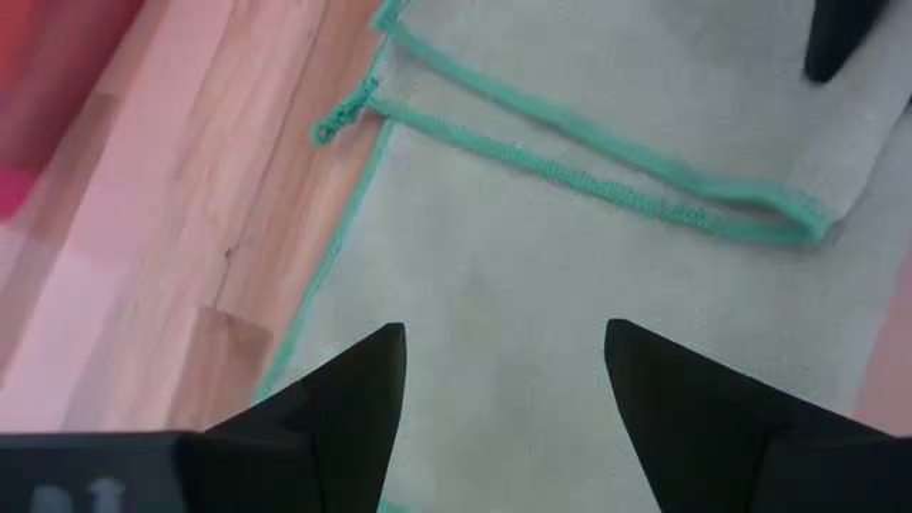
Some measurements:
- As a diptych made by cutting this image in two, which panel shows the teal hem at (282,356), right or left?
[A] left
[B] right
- A
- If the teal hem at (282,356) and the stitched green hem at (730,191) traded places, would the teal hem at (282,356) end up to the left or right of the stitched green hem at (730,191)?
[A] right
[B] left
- A
